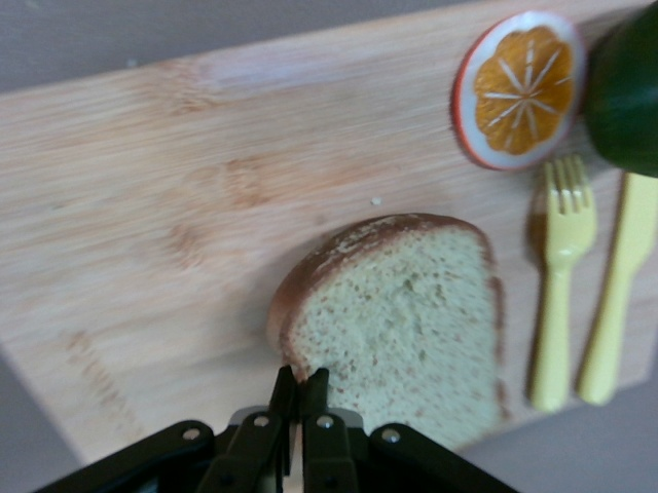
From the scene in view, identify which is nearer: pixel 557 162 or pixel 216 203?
pixel 216 203

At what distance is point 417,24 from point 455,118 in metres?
0.04

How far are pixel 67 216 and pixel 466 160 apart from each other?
0.15m

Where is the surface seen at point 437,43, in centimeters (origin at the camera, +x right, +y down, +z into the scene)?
(3.9, -7.5, 14.5)

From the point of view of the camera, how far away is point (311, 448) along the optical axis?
10.4 cm

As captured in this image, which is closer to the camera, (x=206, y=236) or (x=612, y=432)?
(x=206, y=236)

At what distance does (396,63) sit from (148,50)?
0.09m

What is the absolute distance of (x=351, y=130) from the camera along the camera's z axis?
0.15m

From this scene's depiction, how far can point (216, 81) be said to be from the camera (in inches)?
5.28

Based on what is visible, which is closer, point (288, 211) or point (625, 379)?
point (288, 211)

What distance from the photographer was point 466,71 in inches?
5.85

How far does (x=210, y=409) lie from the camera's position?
0.19m

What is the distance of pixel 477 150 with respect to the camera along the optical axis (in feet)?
0.53

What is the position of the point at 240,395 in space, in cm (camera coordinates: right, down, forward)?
(-4.4, 7.1, 19.0)

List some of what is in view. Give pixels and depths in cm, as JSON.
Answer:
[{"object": "wooden cutting board", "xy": [185, 205], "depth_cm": 14.8}, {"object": "orange slice", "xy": [519, 88], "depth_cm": 15.5}]

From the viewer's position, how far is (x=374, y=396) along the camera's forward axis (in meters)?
0.17

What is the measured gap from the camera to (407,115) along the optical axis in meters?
0.15

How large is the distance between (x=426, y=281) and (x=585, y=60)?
4.22 inches
